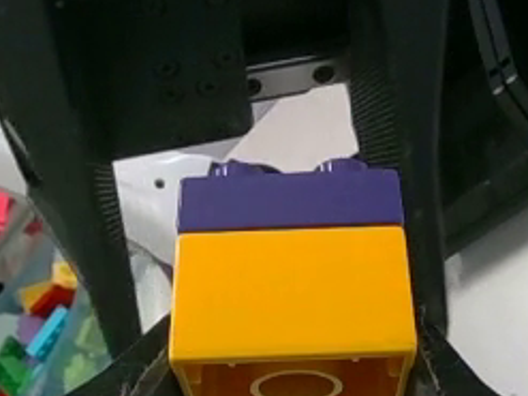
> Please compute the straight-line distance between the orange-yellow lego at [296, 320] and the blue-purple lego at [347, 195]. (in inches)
about 0.8 inches
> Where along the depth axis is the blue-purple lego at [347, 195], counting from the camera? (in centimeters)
about 11.8 centimeters
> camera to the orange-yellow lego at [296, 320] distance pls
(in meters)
about 0.109 meters
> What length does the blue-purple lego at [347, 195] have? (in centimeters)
about 3.1 centimeters
